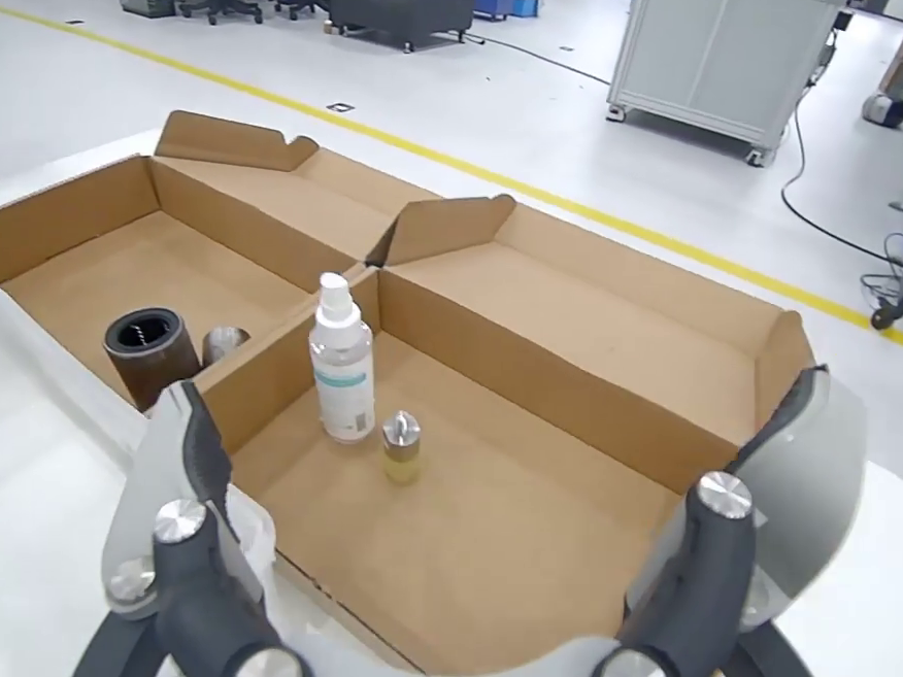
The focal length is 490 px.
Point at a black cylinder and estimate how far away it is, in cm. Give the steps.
Location: (141, 351)
Endpoints: (117, 372), (188, 332)
Size in pixels = √((188 - 117)² + (372 - 332)²) = 81 px
True size ≈ 5.2 cm
Distance = focal length × true size / size in pixels = 490 × 5.2 / 81 = 31.5 cm
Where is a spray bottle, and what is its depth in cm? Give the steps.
Location: (343, 371)
Endpoints: (310, 359), (373, 356)
Size in pixels = √((373 - 310)² + (359 - 356)²) = 63 px
True size ≈ 3.9 cm
Distance = focal length × true size / size in pixels = 490 × 3.9 / 63 = 30.3 cm
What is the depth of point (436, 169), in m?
2.01
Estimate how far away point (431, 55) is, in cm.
319.6
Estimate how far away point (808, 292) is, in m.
1.64
